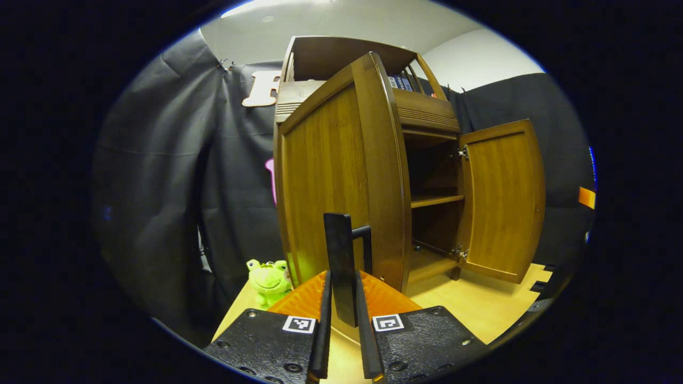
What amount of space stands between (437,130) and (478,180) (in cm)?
20.1

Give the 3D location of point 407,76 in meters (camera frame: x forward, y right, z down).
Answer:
(0.572, 0.315, -0.635)

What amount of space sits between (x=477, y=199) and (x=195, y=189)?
91.3 cm

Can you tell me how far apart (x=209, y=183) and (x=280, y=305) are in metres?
0.681

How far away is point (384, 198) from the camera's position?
13.0 cm

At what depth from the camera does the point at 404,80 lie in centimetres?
57.1

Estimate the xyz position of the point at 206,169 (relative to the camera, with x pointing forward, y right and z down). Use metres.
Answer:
(0.518, -0.533, -0.111)

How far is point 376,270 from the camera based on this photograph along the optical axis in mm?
135

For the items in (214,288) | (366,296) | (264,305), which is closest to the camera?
(366,296)

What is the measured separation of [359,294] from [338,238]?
0.156 ft

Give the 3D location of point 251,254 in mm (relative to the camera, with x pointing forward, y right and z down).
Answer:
(657, -407, 308)

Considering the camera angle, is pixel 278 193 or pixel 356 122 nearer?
pixel 356 122

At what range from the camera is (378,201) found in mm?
134

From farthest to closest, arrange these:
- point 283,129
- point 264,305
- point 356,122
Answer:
point 264,305, point 283,129, point 356,122

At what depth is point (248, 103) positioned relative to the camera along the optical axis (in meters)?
0.607

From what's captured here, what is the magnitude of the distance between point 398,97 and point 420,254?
25.86 inches

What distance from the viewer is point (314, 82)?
0.325 metres

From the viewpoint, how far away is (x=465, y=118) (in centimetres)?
85.7

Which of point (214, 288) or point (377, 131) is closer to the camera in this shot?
point (377, 131)

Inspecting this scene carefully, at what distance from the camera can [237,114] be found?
0.607 meters

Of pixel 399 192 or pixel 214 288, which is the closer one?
pixel 399 192

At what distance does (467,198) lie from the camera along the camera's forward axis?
415 mm

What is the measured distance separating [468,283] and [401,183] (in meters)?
0.640
